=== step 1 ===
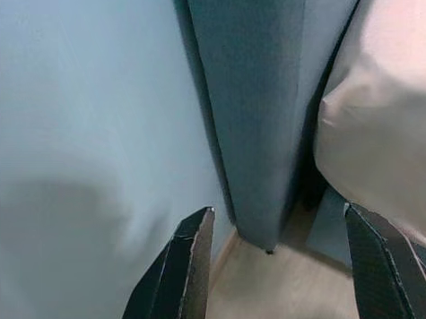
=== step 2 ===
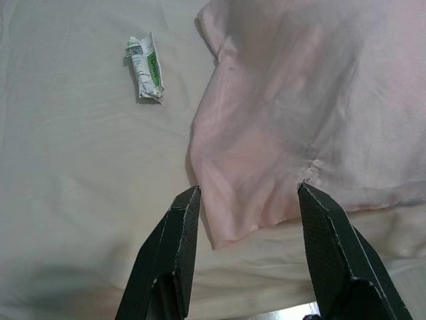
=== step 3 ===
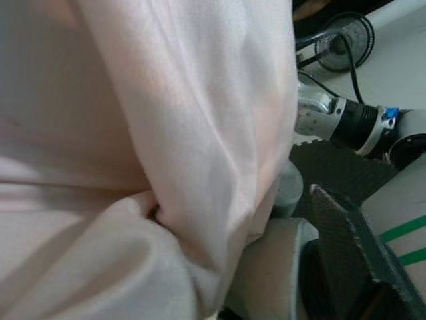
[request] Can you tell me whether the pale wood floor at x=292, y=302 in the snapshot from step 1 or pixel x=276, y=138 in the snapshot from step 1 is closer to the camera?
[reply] pixel x=276, y=138 in the snapshot from step 1
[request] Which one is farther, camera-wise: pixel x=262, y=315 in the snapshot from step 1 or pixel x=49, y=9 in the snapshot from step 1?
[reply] pixel x=262, y=315 in the snapshot from step 1
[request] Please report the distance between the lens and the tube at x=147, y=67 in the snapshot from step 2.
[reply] 38.9 centimeters
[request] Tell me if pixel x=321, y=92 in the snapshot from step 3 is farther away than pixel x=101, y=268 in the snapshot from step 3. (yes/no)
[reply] yes
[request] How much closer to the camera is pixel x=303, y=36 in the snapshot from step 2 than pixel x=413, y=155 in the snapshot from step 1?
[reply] 4.4 centimeters
